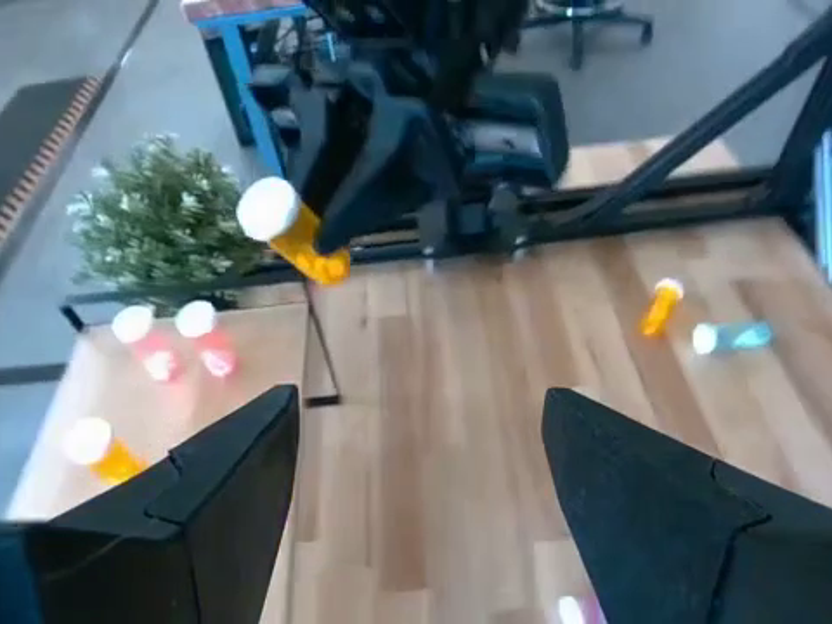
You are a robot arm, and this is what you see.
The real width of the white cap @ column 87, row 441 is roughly 2.9cm.
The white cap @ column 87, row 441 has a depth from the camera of 32.7cm.
